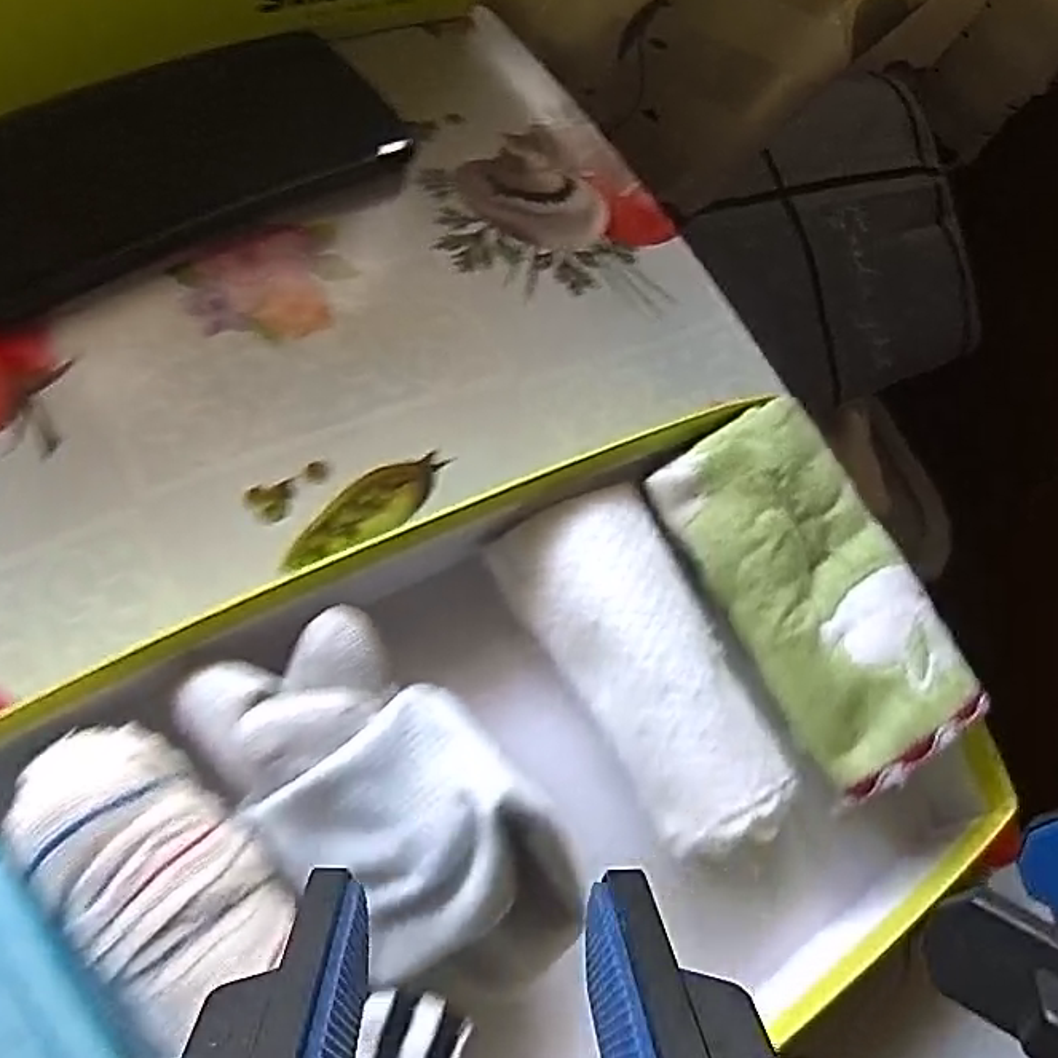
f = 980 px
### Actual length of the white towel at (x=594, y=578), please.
4.0 in

